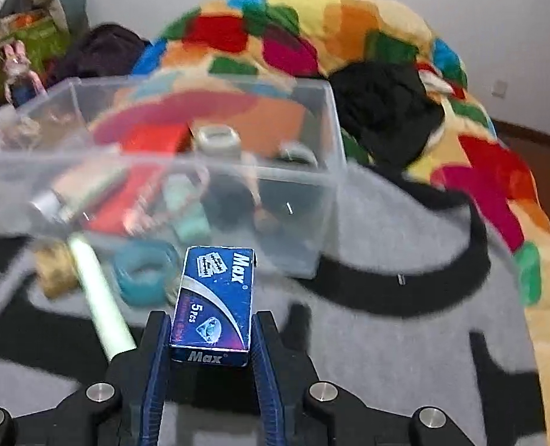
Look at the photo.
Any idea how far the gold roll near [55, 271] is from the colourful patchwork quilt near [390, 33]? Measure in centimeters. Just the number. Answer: 88.2
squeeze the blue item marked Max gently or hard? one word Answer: Gently
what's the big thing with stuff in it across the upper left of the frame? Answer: It's a clear plastic bin with assorted items inside.
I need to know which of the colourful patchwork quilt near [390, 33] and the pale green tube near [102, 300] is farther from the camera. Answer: colourful patchwork quilt
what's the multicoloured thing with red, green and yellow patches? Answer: a patchwork-patterned fabric
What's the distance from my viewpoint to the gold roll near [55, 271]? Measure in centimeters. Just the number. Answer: 19.2
